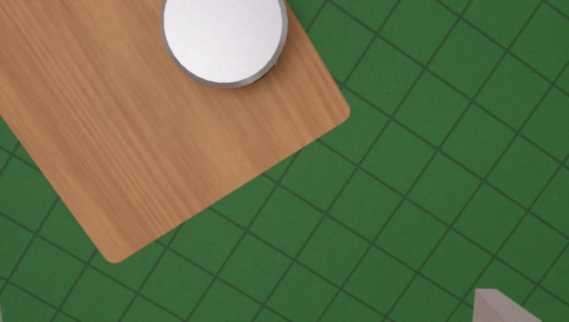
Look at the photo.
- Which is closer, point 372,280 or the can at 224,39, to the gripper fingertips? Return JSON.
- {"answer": "can at 224,39"}
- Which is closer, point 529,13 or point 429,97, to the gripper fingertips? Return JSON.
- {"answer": "point 429,97"}
